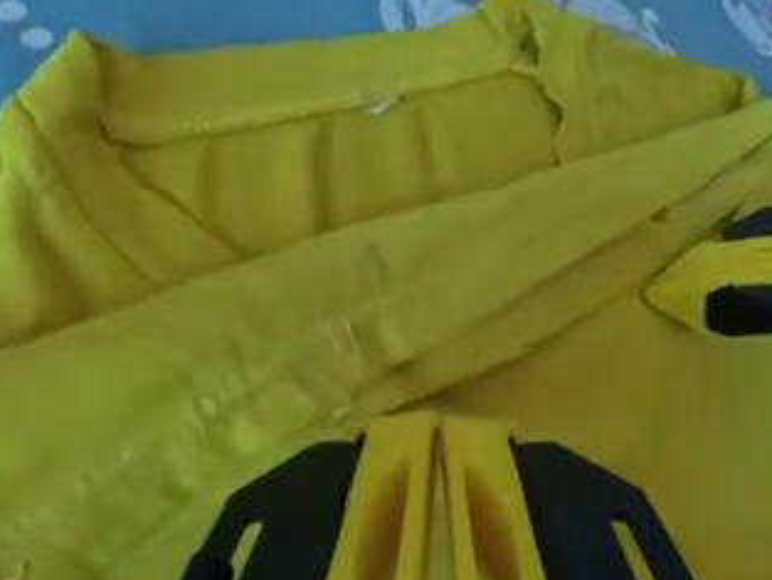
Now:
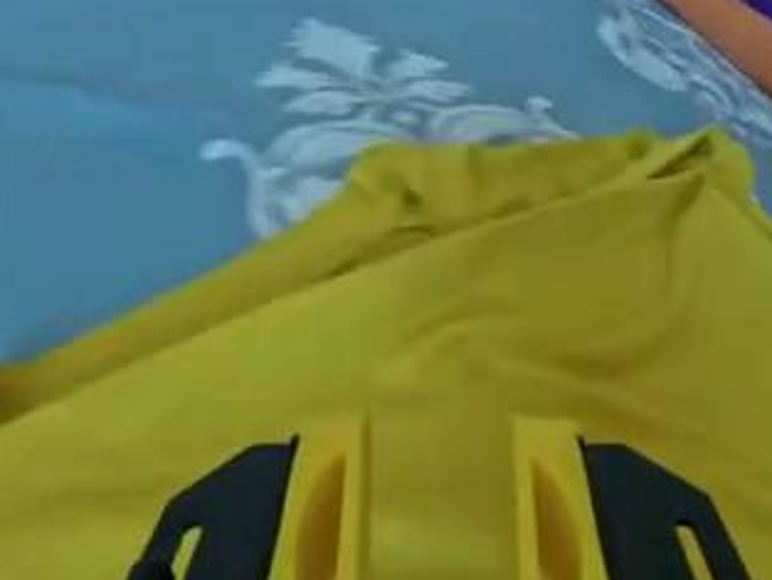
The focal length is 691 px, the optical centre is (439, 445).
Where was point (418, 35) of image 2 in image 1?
out of view
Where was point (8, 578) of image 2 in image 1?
[72, 256]
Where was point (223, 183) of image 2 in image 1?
out of view
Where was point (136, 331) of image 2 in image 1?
[252, 67]
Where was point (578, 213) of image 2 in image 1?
[667, 121]
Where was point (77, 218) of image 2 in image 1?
out of view
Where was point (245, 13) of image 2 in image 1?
out of view
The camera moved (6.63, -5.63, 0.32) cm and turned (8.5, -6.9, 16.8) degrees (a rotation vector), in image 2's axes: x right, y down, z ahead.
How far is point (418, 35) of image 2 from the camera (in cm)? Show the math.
In image 1: out of view, so can't triangulate
Depth: about 62.5 cm
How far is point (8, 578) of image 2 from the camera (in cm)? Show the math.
In image 1: (72, 256)
Lens distortion: too large to triangulate
Depth: about 27.6 cm
